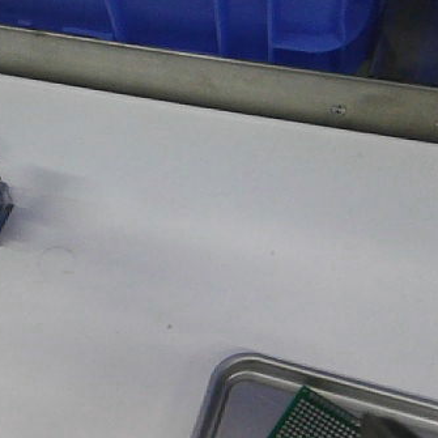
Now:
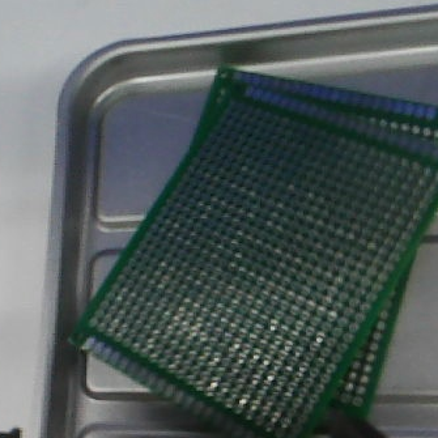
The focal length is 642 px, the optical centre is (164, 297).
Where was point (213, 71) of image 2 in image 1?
[299, 385]
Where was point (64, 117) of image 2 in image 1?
[211, 382]
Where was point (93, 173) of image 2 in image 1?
[217, 418]
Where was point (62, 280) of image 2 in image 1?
out of view
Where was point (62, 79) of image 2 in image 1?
[212, 355]
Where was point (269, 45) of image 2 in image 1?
[334, 384]
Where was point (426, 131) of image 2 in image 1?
out of view
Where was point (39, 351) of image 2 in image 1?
out of view
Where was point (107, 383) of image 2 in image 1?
out of view
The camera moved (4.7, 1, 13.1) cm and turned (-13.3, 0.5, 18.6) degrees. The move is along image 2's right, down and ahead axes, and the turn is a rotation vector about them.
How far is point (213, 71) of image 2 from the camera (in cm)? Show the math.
Same point in image 1: (299, 385)
Lens distortion: small
With the camera's turn undone = (299, 385) rotated by (13.3, -0.5, -18.6) degrees = (291, 191)
Shift in y = 191 - 71 = 120 px
Pixels from centre = 191 - 297 = -106 px
Depth = (focal length × move down - pixels from centre × move ahead) / shift = (642 × 1 - (-106) × 13.1) / 120 = (642 - (-1388.6)) / 120 = 2030.6 / 120 = 16.9 cm
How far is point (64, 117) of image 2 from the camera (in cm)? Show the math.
Same point in image 1: (211, 382)
Lens distortion: small
With the camera's turn undone = (211, 382) rotated by (13.3, -0.5, -18.6) degrees = (206, 216)
Shift in x = 206 - 64 = 142 px
Pixels from centre = 206 - 164 = 42 px
Depth = (focal length × move right - pixels from centre × move ahead) / shift = (642 × 4.7 - 42 × 13.1) / 142 = (3017.4 - 550.2) / 142 = 2467.2 / 142 = 17.4 cm
